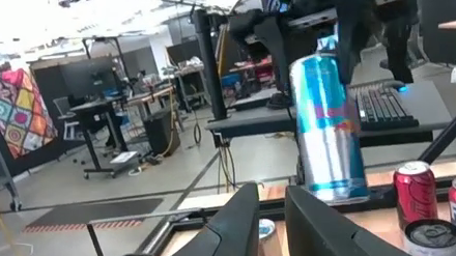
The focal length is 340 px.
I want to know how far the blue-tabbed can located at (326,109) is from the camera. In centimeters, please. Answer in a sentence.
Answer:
The distance from the camera to the blue-tabbed can located at (326,109) is 30.0 centimeters.
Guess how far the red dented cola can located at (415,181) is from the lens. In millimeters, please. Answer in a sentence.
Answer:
Measured from the camera, the red dented cola can located at (415,181) is 559 millimeters away.
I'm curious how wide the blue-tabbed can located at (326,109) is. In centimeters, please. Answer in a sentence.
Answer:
Edge to edge, the blue-tabbed can located at (326,109) spans 5.5 centimeters.
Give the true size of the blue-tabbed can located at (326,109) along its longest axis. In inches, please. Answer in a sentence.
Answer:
Measured along its longest side, the blue-tabbed can located at (326,109) is about 5.2 inches.
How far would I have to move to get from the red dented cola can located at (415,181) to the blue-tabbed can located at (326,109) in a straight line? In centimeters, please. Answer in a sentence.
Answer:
The straight-line distance between the red dented cola can located at (415,181) and the blue-tabbed can located at (326,109) is 35.0 centimeters.
